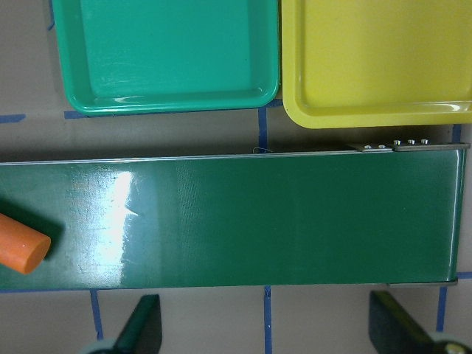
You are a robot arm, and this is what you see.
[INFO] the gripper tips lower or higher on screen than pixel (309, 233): lower
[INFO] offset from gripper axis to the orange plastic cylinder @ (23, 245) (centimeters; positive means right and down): [-24, 4]
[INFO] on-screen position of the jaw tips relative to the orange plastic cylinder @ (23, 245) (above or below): below
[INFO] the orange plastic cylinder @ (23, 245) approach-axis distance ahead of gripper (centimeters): 20
